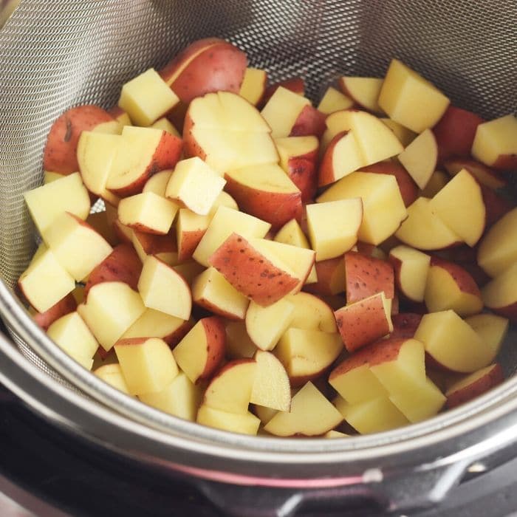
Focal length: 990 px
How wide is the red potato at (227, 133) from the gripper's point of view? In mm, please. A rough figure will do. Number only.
35
